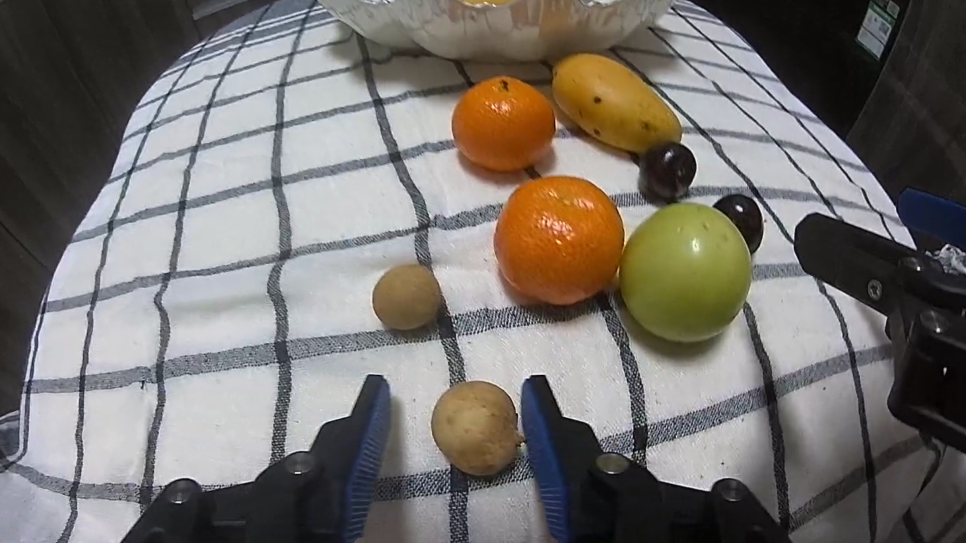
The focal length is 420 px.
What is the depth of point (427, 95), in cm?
22.5
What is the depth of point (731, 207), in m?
0.141
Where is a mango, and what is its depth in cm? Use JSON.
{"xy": [614, 101], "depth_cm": 17.3}
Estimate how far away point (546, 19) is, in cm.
18.0
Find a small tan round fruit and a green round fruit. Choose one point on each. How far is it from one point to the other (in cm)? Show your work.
Small tan round fruit: pixel (474, 429), depth ≈ 10.1 cm
Green round fruit: pixel (685, 270), depth ≈ 10.9 cm
Gap in the image plane ≈ 7.5 cm
Depth gap = 10.9 - 10.1 = 0.8 cm
Straight-line distance = sqrt(gap in the image plane^2 + depth gap^2) = sqrt(7.5^2 + 0.8^2) = 7.5 cm
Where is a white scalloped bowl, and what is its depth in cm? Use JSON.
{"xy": [494, 25], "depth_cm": 18.5}
